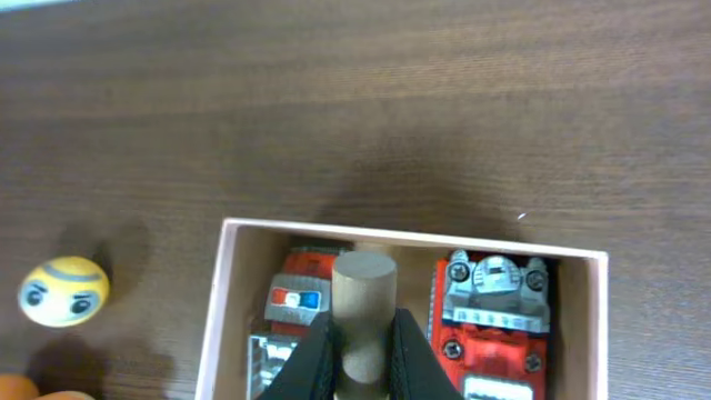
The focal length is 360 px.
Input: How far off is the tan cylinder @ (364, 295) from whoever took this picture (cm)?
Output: 8.0 centimetres.
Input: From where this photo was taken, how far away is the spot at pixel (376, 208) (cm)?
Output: 28.6 centimetres.
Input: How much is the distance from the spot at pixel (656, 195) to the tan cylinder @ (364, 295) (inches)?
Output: 10.2 inches.
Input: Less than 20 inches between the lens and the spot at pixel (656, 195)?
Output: Yes.
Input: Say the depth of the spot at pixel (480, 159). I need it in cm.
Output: 27.3 centimetres.
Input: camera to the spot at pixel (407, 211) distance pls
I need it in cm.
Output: 28.0 centimetres.
